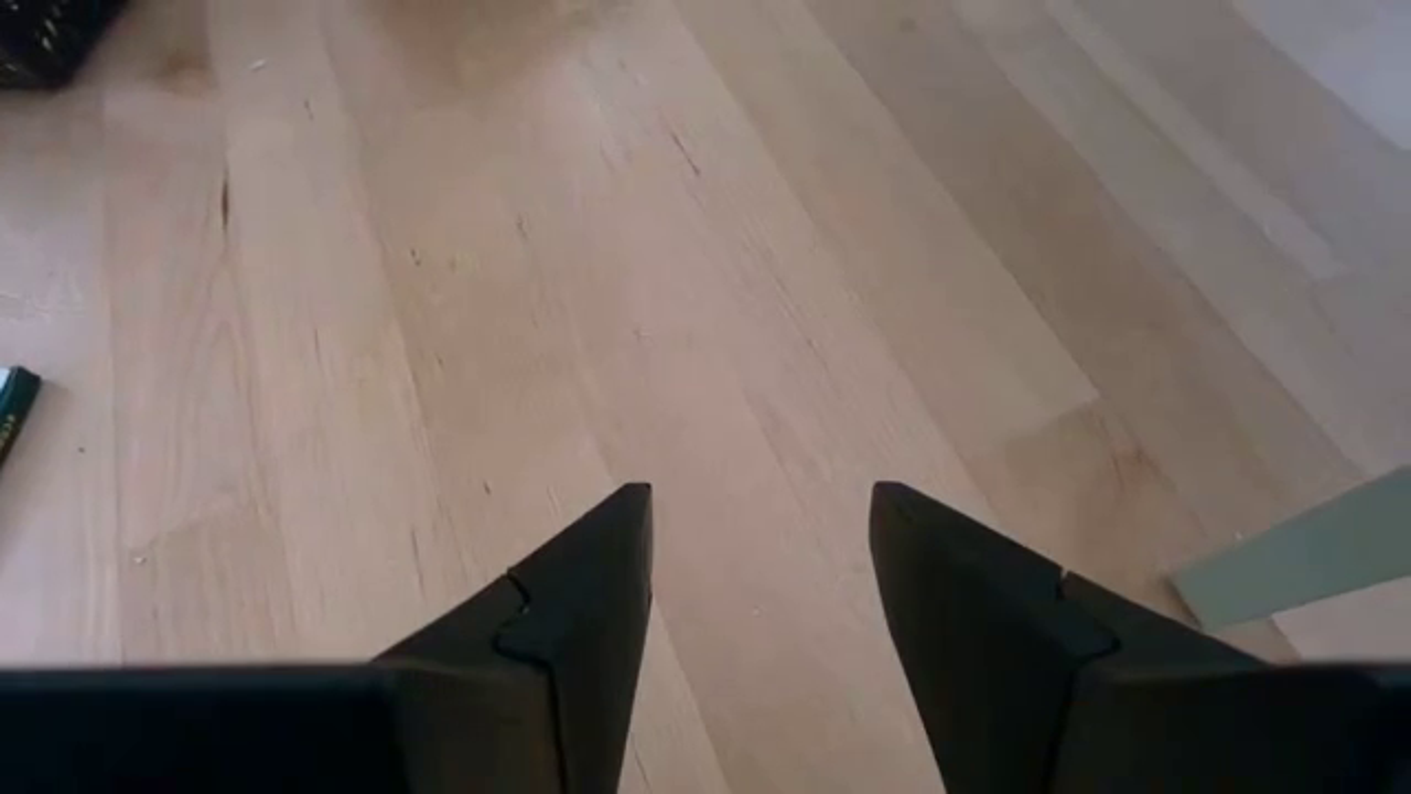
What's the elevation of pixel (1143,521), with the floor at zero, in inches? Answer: 0.0
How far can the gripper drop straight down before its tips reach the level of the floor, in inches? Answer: 3.4
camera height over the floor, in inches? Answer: 7.6
